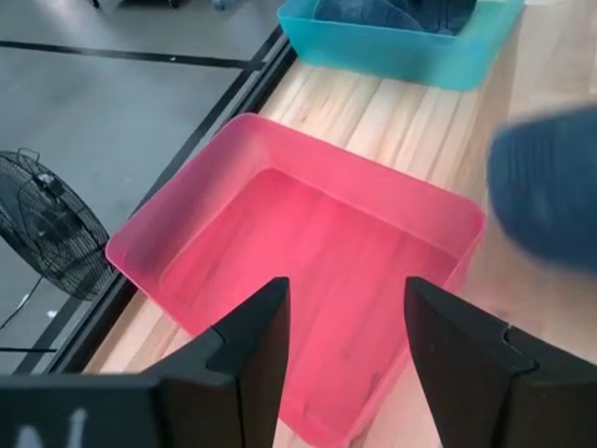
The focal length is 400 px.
Q: How far do I shift left or right to line up with the pink bin at (277,205)? A rough figure will do.
A: left by 5 cm
Q: How deep is the teal bin at (432,60) relative to the fingertips, in the gripper's pointing direction? A rough figure will do.
A: 36 cm
Q: hmm, the teal bin at (432,60)... left of my hand or right?
A: right
Q: Quick check: fingertips to the pink bin at (277,205), along the approach axis, how far? A rough figure will do.
A: 29 cm
